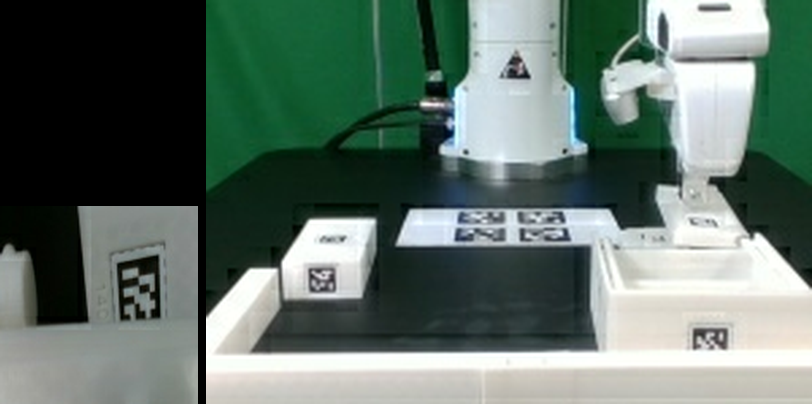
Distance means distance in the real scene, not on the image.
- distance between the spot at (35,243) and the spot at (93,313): 3 cm
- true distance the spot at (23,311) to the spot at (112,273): 4 cm
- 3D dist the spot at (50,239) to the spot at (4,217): 2 cm
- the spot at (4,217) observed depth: 13 cm
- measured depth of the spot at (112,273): 12 cm
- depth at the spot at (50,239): 13 cm
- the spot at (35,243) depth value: 13 cm
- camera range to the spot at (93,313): 13 cm
